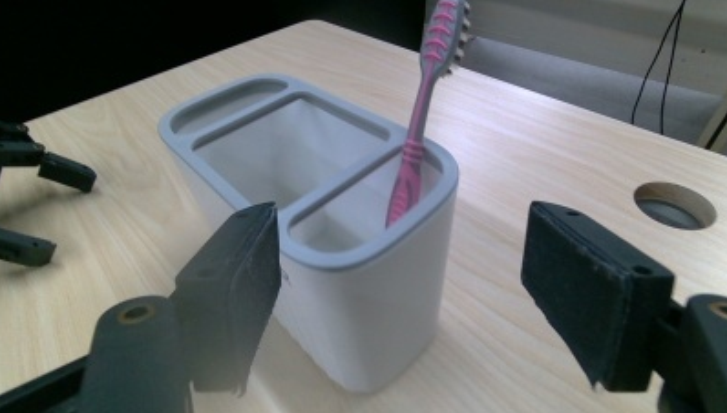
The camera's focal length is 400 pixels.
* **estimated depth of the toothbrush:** 15 cm
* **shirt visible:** false
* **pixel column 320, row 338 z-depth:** 17 cm
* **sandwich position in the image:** sandwich not visible
